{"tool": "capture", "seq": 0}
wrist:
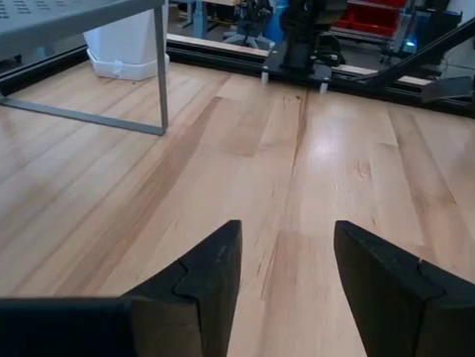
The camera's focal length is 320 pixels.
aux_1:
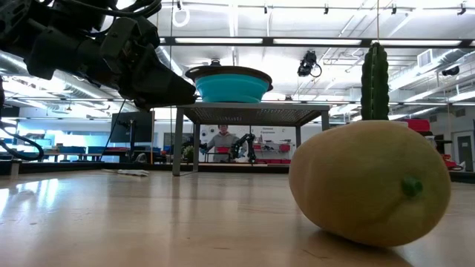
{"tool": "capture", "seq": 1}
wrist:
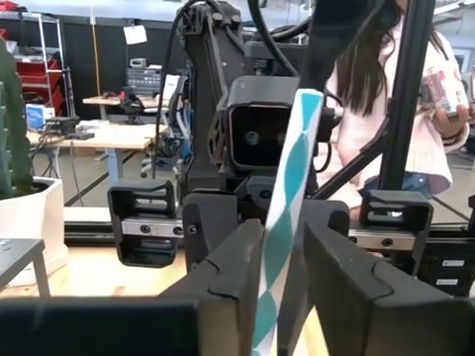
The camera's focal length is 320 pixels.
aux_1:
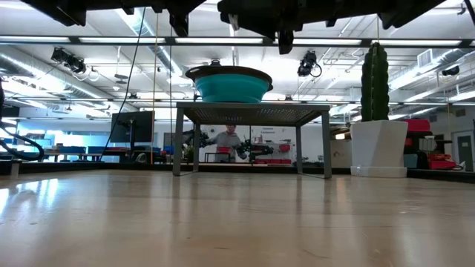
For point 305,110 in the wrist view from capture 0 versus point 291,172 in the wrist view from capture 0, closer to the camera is point 291,172 in the wrist view from capture 0.
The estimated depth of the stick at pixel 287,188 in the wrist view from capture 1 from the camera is 4.0 inches.
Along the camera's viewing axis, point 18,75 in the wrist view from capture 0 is 18.1 inches out.
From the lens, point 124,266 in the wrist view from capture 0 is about 9.5 inches away.
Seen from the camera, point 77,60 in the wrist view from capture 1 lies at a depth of 168.7 inches.
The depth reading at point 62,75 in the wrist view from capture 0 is 20.3 inches.
